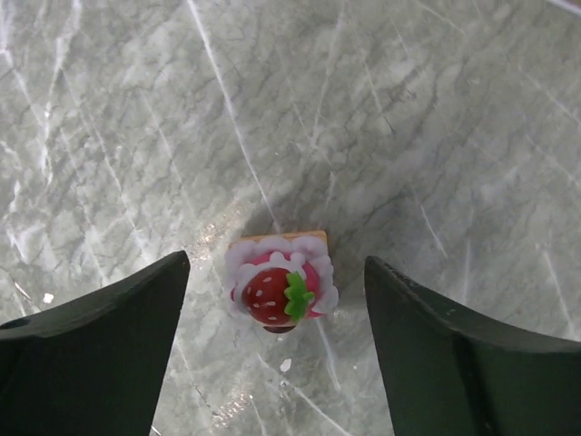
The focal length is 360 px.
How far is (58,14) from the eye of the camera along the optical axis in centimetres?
19.4

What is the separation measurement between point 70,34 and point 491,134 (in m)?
0.234

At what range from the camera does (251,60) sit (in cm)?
18.9

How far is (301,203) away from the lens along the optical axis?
0.631 ft

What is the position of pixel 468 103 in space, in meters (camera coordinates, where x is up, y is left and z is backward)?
(0.061, -0.094, -0.184)

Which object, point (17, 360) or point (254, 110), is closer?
point (17, 360)

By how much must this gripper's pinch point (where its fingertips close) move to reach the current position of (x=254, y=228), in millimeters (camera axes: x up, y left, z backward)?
(13, 13, -45)

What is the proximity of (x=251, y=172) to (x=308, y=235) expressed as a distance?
2.02 inches

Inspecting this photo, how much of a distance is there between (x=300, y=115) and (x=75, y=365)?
0.502ft

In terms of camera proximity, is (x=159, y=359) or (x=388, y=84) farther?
(x=388, y=84)

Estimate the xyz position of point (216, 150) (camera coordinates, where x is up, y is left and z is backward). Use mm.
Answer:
(38, 40, -193)

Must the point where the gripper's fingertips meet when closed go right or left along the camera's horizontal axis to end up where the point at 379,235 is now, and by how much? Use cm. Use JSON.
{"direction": "right", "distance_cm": 5.4}

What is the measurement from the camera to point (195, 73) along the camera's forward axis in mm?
191

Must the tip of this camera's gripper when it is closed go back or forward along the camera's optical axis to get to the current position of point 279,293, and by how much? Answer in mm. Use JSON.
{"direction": "back", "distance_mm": 24}

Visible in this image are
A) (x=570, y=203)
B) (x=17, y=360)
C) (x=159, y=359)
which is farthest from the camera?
(x=570, y=203)

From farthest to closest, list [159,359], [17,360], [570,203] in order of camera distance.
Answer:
[570,203]
[159,359]
[17,360]

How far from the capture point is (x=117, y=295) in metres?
0.097

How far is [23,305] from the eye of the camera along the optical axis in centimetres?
20.6

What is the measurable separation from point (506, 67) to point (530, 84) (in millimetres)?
15

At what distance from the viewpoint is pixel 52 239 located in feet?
0.664

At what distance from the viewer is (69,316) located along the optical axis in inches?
3.20

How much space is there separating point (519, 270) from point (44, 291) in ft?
0.873

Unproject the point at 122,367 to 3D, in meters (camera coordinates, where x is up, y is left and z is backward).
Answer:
(-0.039, 0.044, -0.093)

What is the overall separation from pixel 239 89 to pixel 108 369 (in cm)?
15.0

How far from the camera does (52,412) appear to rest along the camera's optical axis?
0.069 m

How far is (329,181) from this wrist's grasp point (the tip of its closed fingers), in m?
0.063
